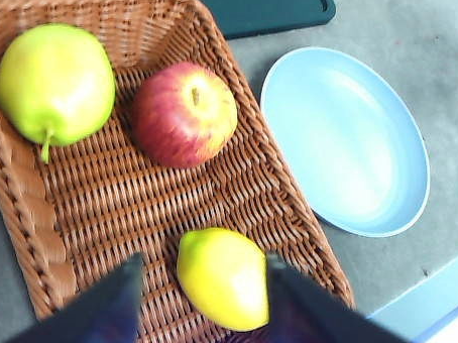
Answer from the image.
Relative to my gripper, is the basket at (25, 204) on the left or the right?
The basket at (25, 204)? left.
Aligning with the lemon at (222, 277). Lateral correction? Vertical correction, in cm?
Shift 1.1 cm right and 8.8 cm down.
